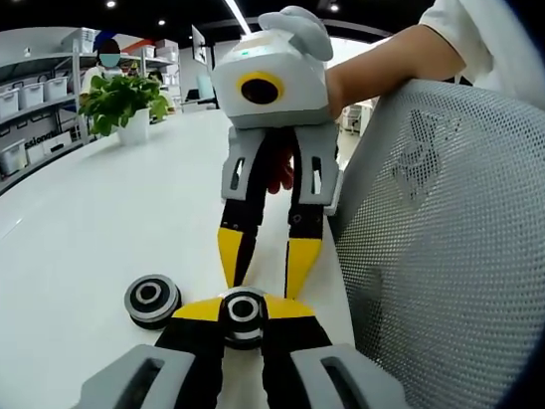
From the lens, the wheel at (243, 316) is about 12.0 cm away.
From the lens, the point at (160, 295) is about 12.1 cm away.
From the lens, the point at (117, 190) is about 30.3 cm away.
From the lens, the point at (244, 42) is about 10.9 cm away.
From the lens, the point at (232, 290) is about 13.5 cm away.
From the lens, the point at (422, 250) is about 12.9 cm away.
